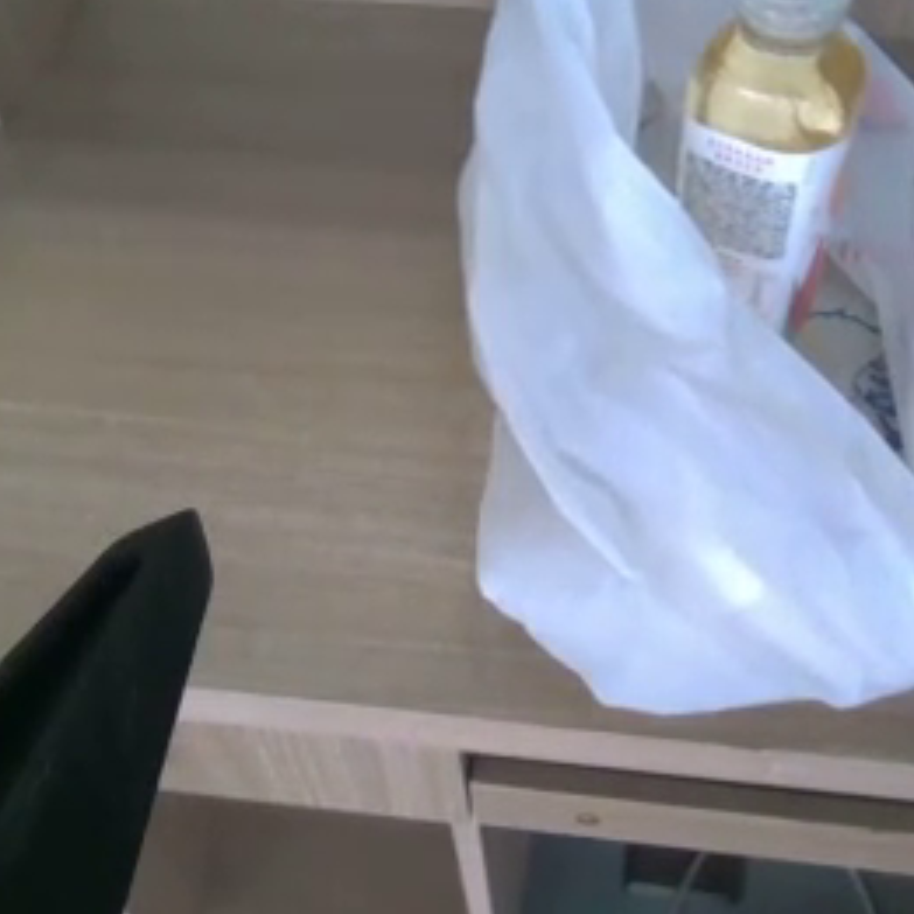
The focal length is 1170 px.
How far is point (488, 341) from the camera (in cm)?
43.0
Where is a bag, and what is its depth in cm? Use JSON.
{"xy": [740, 558], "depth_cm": 39.5}
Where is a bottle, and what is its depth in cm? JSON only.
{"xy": [772, 99], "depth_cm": 41.8}
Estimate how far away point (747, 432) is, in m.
0.395
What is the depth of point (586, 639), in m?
0.404
